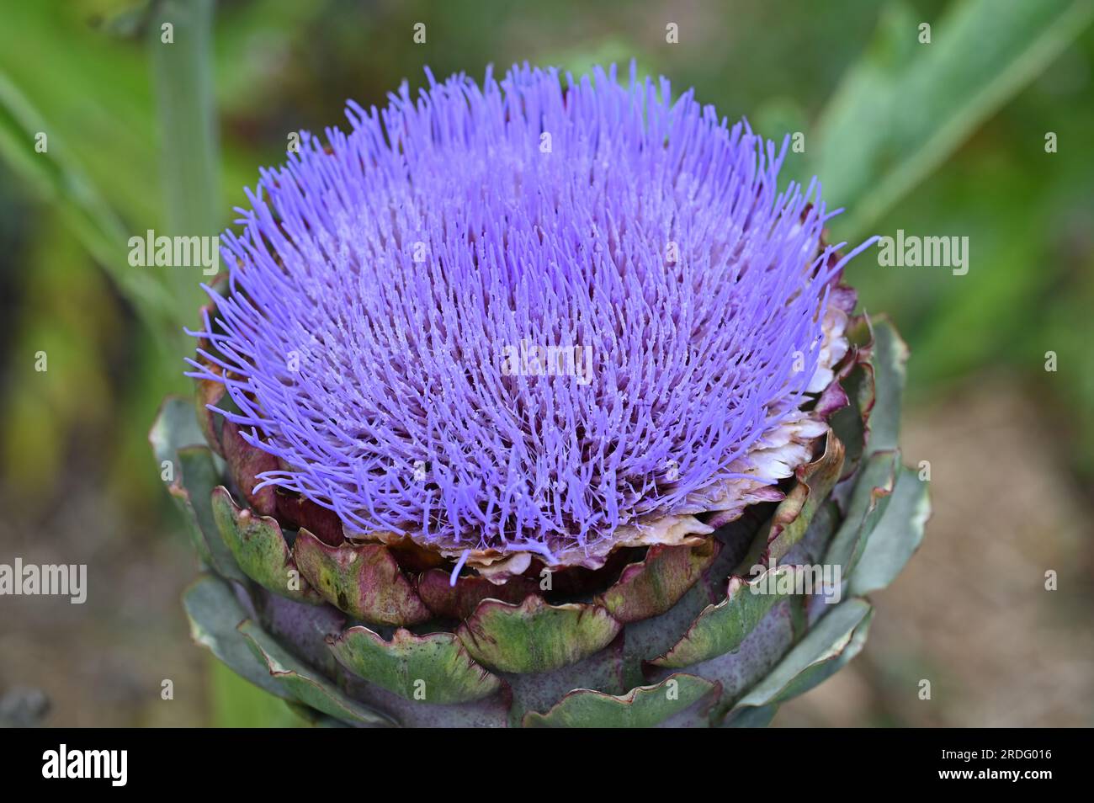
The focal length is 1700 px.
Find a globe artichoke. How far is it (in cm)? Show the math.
Position in the image: (539, 422)
Edge pixels: (167, 406), (895, 433)
Size in pixels = sqrt((895 - 167)^2 + (433 - 406)^2) = 729 px
Real size ≈ 12.0 cm
Distance = focal length * real size / size in pixels = 1700 * 12.0 / 729 = 28.0 cm
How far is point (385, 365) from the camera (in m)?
0.279
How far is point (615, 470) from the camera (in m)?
0.274
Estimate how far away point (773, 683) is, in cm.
27.6
